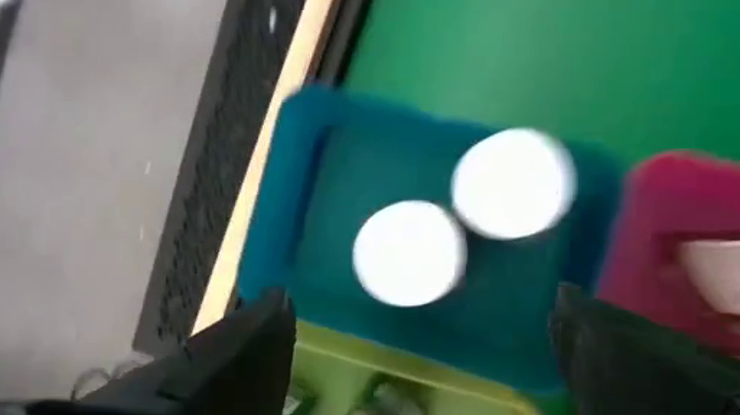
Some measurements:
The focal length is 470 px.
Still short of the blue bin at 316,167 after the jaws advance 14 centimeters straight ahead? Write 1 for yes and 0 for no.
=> 1
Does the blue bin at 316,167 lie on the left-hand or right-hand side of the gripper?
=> left
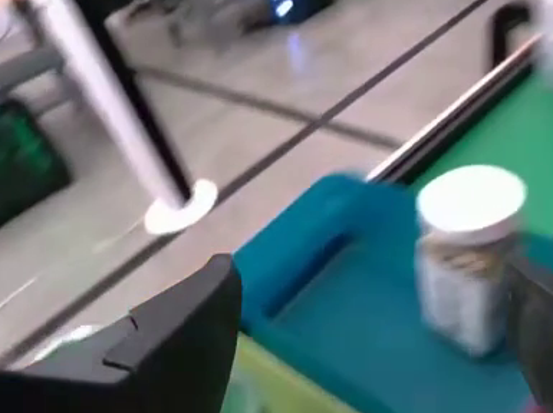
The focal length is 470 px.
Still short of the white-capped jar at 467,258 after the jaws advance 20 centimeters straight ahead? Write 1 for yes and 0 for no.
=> 0
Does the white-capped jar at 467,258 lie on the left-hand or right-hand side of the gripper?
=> right
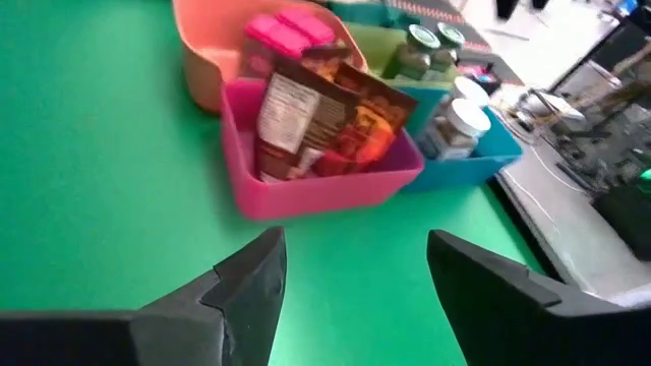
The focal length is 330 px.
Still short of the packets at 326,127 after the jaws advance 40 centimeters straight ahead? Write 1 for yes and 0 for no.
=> 0
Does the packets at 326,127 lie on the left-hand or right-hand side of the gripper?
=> left
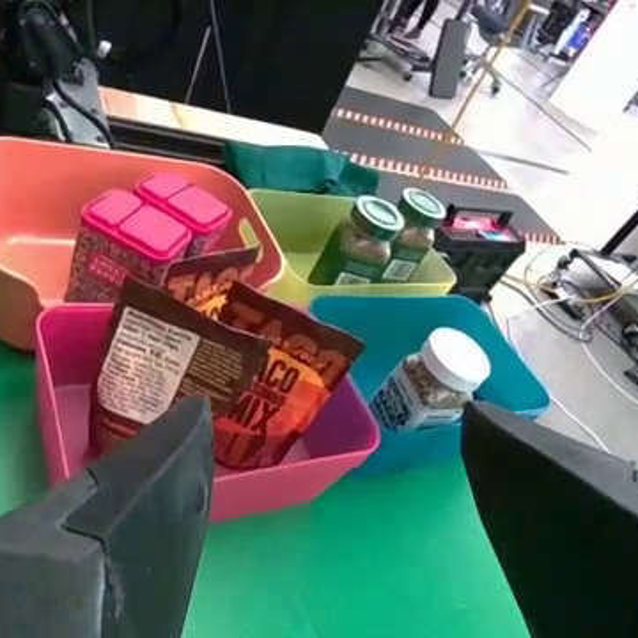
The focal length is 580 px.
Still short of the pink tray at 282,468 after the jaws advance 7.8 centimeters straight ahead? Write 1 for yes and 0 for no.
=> 1
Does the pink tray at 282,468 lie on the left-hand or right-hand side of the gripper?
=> left
